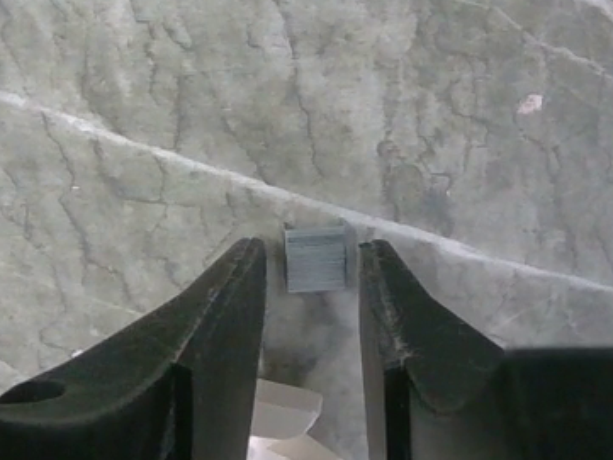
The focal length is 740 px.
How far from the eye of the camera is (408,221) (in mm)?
155

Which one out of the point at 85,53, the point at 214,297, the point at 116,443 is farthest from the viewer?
the point at 85,53

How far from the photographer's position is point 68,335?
0.521 feet

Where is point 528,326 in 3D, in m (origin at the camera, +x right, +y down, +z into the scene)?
(0.050, 0.022, 0.166)

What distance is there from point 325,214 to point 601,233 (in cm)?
6.1

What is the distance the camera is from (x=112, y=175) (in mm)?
147

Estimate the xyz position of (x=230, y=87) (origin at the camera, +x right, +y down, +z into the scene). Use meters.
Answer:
(-0.015, -0.028, 0.142)

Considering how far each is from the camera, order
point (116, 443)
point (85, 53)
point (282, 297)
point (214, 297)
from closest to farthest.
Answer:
point (116, 443)
point (214, 297)
point (85, 53)
point (282, 297)

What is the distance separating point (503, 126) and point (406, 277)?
0.05m

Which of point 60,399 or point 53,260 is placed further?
point 53,260

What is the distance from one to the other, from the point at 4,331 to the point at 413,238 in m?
0.09

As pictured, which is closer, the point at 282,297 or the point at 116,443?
the point at 116,443

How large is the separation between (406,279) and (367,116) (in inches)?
1.60

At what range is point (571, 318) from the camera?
0.544 ft

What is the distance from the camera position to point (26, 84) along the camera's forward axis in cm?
14.0

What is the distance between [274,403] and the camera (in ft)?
0.51

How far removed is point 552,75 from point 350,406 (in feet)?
0.28

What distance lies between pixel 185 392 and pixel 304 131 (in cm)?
7.6

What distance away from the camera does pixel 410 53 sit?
14.2cm

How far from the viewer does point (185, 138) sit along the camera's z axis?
0.477 feet

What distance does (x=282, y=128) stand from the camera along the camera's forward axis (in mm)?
146

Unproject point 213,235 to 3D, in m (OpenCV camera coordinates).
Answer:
(-0.019, 0.001, 0.153)

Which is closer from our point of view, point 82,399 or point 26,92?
point 82,399
